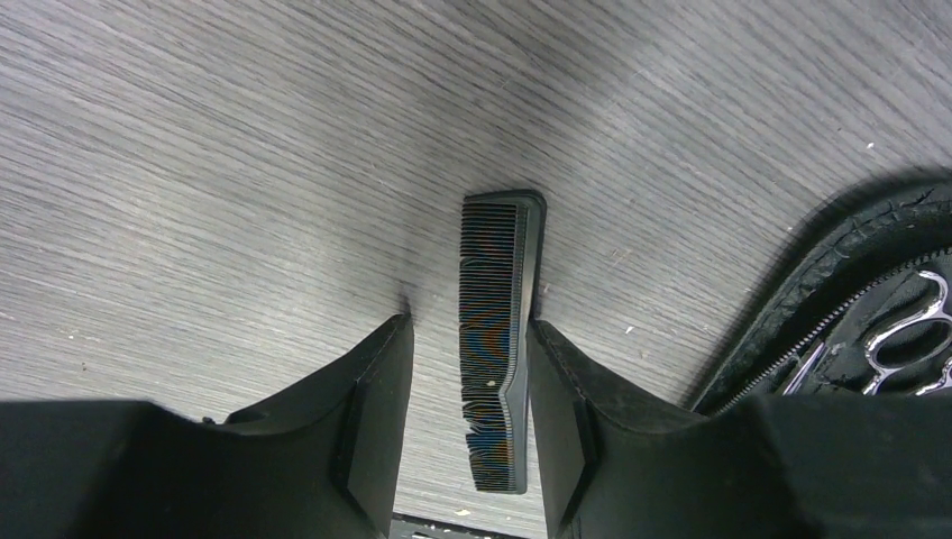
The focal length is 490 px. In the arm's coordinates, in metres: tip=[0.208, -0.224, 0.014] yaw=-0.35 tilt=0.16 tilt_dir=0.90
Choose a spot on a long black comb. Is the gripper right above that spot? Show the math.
Long black comb: pixel (504, 216)
Spot straight below the gripper: (465, 323)
Offset right in the picture ≈ 0.011 m
Offset up in the picture ≈ 0.041 m
Picture right, in the arm's axes = (cos(yaw), sin(yaw)) = (cos(-0.35), sin(-0.35)) = (0.939, -0.343)
Picture up, in the arm's axes = (-sin(yaw), cos(yaw)) = (0.343, 0.939)
Move = offset right × picture right + offset up × picture up = 0.011 × (0.939, -0.343) + 0.041 × (0.343, 0.939) = (0.024, 0.035) m
Goal = tip + move = (0.208, -0.224) + (0.024, 0.035) = (0.232, -0.189) m
Length of the move = √(0.024² + 0.035²) = 0.042 m
Lined up (within 0.02 m)? 0.042 ≥ 0.02, so no
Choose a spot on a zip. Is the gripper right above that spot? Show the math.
Zip: pixel (943, 252)
Spot straight below the gripper: (465, 323)
Offset right in the picture ≈ 0.117 m
Offset up in the picture ≈ 0.039 m
Picture right, in the arm's axes = (cos(yaw), sin(yaw)) = (cos(-0.35), sin(-0.35)) = (0.939, -0.343)
Picture up, in the arm's axes = (-sin(yaw), cos(yaw)) = (0.343, 0.939)
Move = offset right × picture right + offset up × picture up = 0.117 × (0.939, -0.343) + 0.039 × (0.343, 0.939) = (0.123, -0.004) m
Goal = tip + move = (0.208, -0.224) + (0.123, -0.004) = (0.331, -0.228) m
Length of the move = √(0.123² + (-0.004)²) = 0.123 m
Lined up (within 0.02 m)? 0.123 ≥ 0.02, so no
